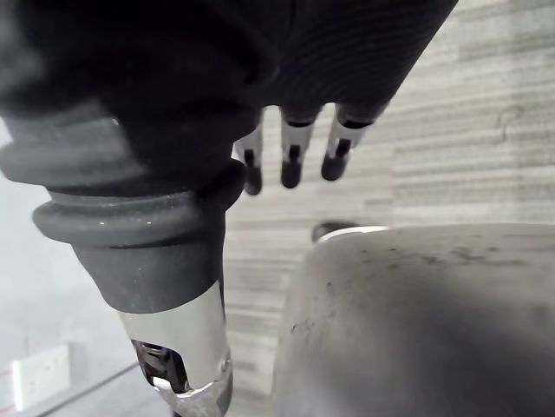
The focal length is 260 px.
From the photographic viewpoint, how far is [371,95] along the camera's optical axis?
82 millimetres

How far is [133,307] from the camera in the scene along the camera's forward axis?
0.07m

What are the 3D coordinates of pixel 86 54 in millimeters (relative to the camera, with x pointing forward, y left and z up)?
(36, 26, 23)

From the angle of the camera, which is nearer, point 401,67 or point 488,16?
point 401,67

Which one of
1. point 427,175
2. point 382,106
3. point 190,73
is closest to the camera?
point 190,73

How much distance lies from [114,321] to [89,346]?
5.9cm

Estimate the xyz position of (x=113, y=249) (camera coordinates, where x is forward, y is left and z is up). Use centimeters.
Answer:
(6.1, 3.7, -0.7)

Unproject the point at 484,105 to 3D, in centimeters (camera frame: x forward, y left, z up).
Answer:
(48.0, -39.3, 20.8)

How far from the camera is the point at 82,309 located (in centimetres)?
49.5

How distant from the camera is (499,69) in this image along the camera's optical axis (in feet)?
1.54

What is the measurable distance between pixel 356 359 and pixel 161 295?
117 mm

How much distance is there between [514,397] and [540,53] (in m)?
0.62

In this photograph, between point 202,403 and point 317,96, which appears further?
point 202,403

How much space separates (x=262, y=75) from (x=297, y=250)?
1.884 ft

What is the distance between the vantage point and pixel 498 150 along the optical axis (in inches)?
18.79

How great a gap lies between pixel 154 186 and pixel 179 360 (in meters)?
0.06

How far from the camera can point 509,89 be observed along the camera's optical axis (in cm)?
46.6

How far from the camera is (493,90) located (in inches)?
18.64

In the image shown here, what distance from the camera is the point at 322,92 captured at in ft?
0.25

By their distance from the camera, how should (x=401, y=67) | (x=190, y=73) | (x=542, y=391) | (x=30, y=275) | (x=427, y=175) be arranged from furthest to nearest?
(x=427, y=175)
(x=30, y=275)
(x=542, y=391)
(x=401, y=67)
(x=190, y=73)

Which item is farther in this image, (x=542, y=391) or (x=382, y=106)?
(x=542, y=391)

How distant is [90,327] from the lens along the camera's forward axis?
50.6 centimetres

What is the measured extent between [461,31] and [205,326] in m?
0.67
